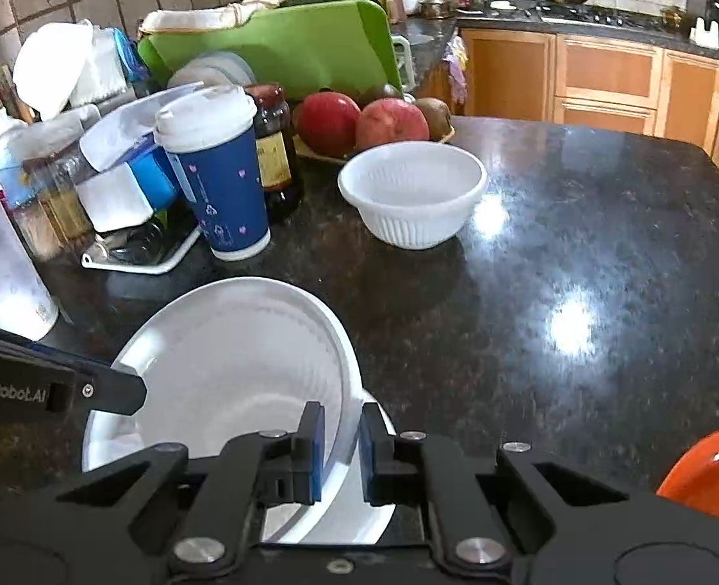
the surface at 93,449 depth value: 164 millimeters
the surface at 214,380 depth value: 197 millimeters
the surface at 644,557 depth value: 48 millimeters
